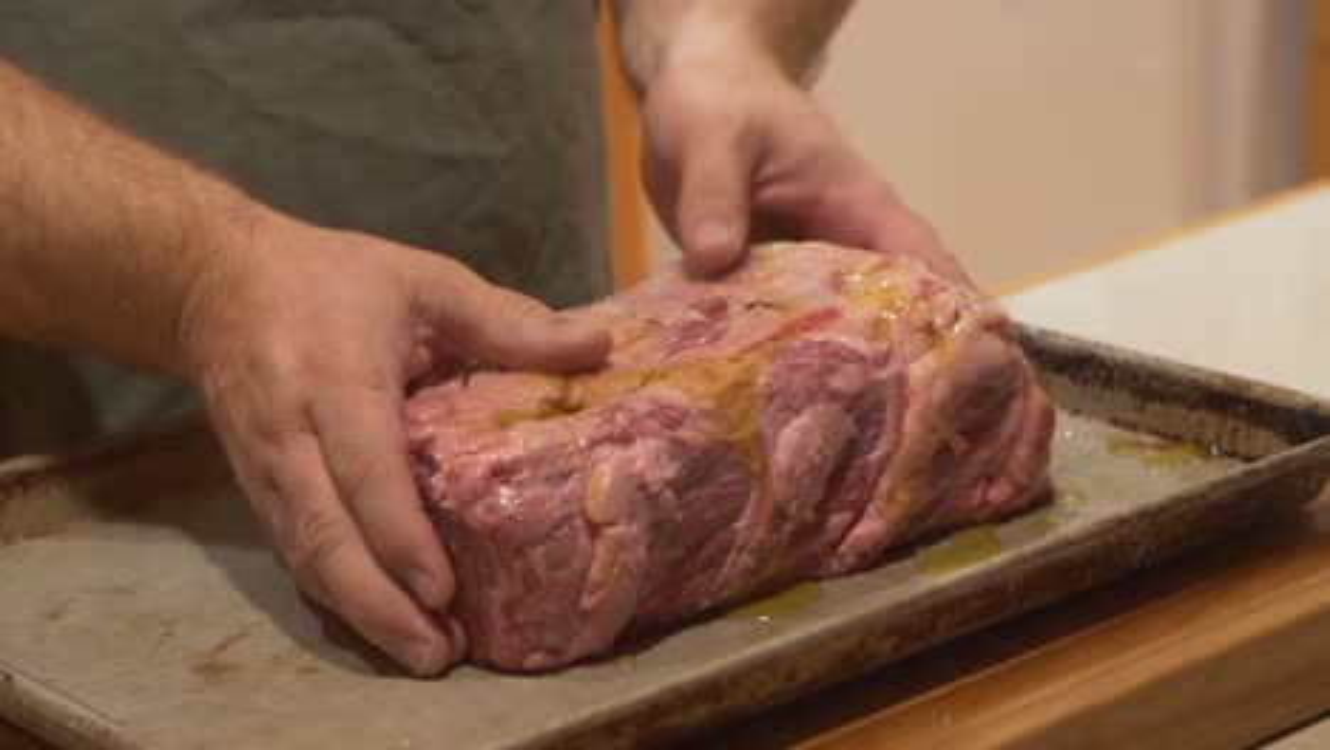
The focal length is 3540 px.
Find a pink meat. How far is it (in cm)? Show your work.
Pixel: (726, 450)
Edge pixels: (441, 535), (1021, 359)
Size in pixels = √((1021 - 441)² + (535 - 359)²) = 606 px
Physical size ≈ 23.0 cm
Depth = focal length × physical size / size in pixels = 3540 × 23.0 / 606 = 134.4 cm
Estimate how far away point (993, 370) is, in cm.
140.0
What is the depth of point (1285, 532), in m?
1.37
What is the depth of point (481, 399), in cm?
133.1
